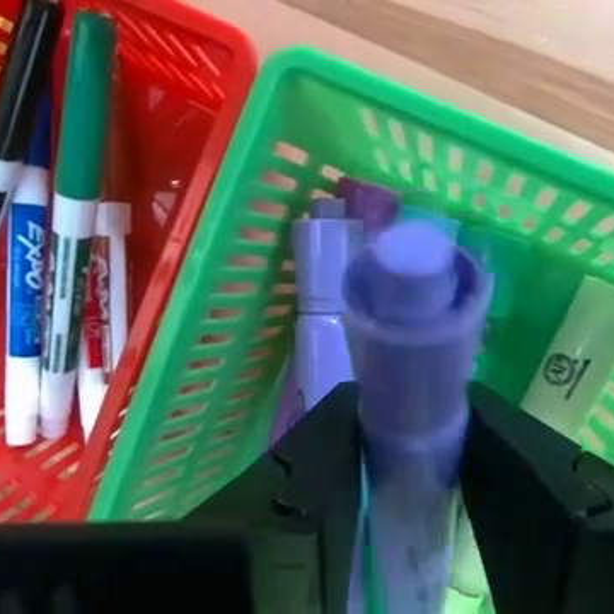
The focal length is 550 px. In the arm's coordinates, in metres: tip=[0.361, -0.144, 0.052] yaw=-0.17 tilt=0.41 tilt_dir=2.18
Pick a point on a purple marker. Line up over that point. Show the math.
Purple marker: at (420, 287)
Where the gripper would land: (412, 400)
Error right in the picture ~ 0.009 m
Error up in the picture ~ 0.023 m
Picture right, in the arm's axes = (cos(yaw), sin(yaw)) = (cos(-0.17), sin(-0.17)) = (0.986, -0.169)
Picture up, in the arm's axes = (-sin(yaw), cos(yaw)) = (0.169, 0.986)
Move = error right * picture right + error up * picture up = 0.009 * (0.986, -0.169) + 0.023 * (0.169, 0.986) = (0.013, 0.021) m
Target = tip + move = (0.361, -0.144) + (0.013, 0.021) = (0.374, -0.123) m
Length of the move = sqrt(0.013**2 + 0.021**2) = 0.025 m
Lined up to begin with (within 0.02 m)? 0.025 >= 0.02, so no
